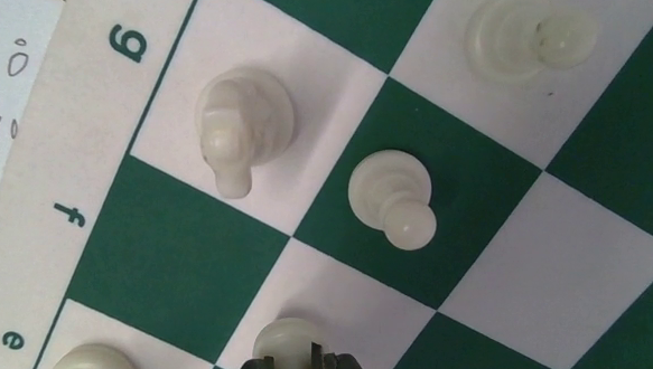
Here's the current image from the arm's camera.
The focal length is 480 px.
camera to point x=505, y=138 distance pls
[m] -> 0.096 m.
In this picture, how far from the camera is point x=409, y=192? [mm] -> 83 mm.
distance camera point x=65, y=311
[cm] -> 10.2 cm.
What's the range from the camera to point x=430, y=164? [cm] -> 9.7 cm.
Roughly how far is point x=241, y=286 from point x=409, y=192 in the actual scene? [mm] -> 43 mm.
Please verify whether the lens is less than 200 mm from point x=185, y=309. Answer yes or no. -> Yes.
